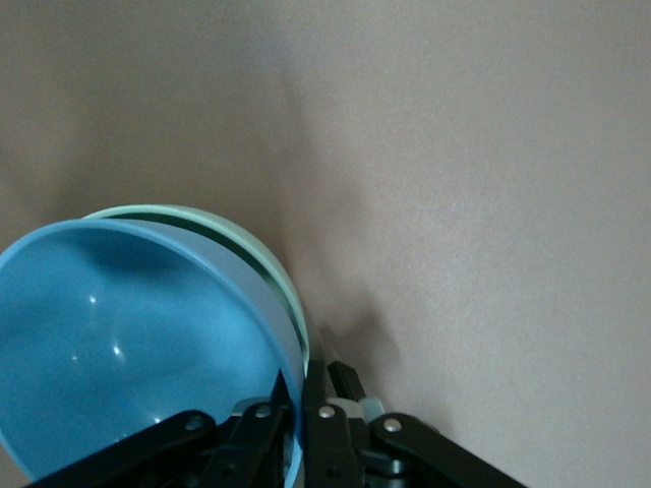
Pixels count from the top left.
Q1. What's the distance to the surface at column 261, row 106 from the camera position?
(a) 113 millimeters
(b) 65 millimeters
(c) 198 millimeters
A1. (c) 198 millimeters

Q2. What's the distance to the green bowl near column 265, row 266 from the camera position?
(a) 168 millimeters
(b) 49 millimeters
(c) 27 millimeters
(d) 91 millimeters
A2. (a) 168 millimeters

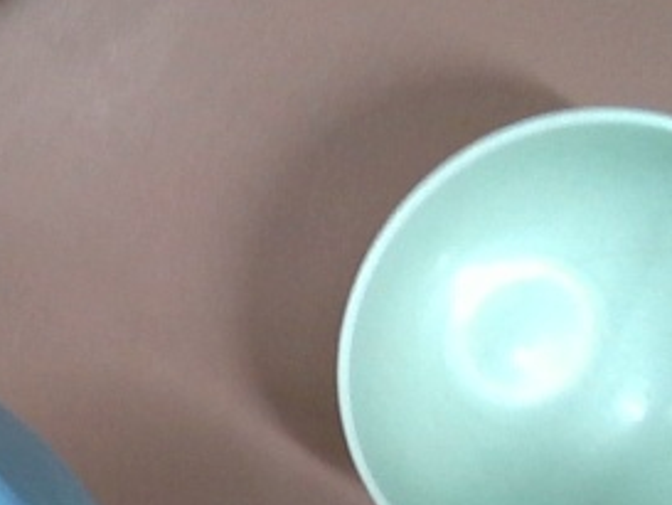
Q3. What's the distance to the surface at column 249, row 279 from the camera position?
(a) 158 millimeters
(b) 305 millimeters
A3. (b) 305 millimeters

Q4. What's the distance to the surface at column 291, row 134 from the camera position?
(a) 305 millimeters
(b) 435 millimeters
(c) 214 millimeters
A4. (a) 305 millimeters

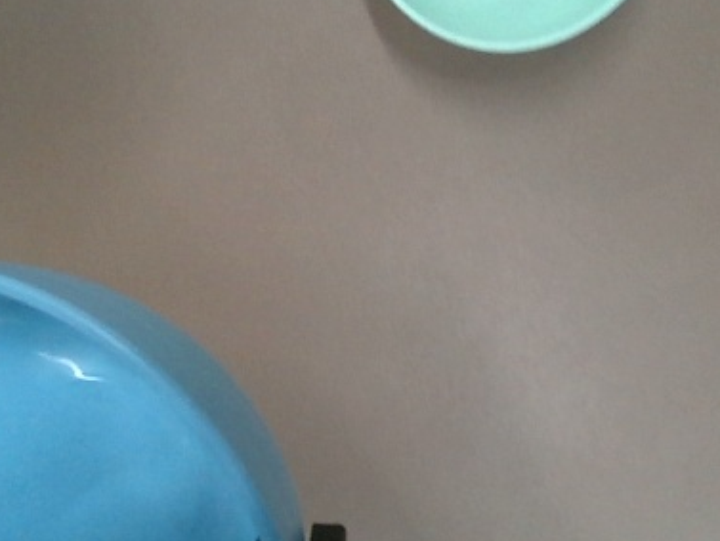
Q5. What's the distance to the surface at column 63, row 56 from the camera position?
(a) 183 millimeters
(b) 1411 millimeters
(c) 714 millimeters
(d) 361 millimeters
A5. (d) 361 millimeters

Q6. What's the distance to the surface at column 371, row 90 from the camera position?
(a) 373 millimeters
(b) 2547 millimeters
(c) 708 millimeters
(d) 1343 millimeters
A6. (a) 373 millimeters

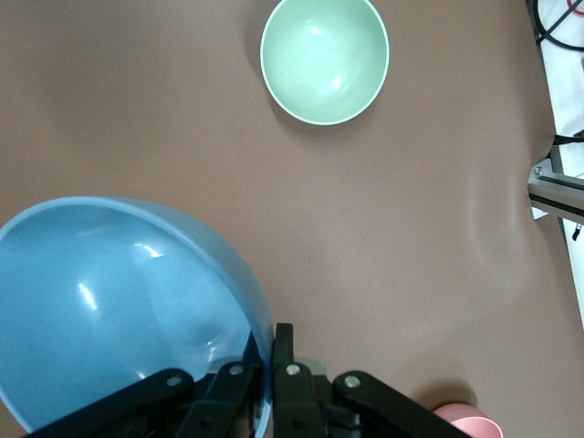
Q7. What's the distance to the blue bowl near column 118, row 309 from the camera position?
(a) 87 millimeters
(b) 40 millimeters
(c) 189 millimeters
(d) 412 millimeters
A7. (c) 189 millimeters

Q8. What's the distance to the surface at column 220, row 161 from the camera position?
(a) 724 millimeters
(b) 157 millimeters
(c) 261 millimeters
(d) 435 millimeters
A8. (d) 435 millimeters

